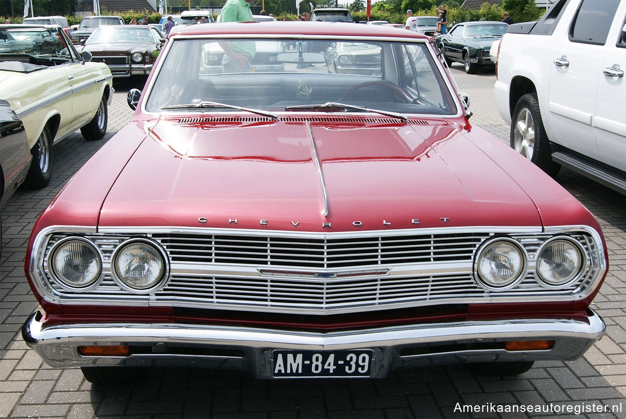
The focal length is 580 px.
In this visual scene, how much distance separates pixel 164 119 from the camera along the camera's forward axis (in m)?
3.39

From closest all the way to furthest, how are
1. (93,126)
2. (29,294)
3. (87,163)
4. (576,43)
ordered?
(87,163)
(29,294)
(576,43)
(93,126)

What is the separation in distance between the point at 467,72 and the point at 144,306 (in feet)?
57.9

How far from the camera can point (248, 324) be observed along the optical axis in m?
2.32

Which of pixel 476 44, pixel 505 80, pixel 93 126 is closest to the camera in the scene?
pixel 505 80

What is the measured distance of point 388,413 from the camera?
2.69m

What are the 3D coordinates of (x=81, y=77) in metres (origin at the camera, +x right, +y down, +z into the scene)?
(-2.91, -1.65, 7.33)

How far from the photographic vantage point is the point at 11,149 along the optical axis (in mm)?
4543

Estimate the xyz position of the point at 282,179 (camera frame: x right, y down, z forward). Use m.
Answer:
(-0.13, -0.13, 2.49)

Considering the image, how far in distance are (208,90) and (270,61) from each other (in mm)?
447

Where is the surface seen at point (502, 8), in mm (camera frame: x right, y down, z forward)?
(9229, -9768, 28500)

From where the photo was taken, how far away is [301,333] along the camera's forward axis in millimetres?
2258

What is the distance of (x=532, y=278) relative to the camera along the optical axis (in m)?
2.36

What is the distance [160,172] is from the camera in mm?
2604

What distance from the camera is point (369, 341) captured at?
2.24m

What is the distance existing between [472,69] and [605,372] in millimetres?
16247

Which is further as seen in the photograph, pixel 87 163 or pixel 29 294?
pixel 29 294

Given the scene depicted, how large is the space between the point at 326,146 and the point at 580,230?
1.23 m

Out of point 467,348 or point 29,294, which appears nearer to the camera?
point 467,348

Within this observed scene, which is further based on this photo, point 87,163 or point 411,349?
point 87,163

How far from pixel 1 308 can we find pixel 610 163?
478 centimetres

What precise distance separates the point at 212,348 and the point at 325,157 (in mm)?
1042

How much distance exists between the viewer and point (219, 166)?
266 cm
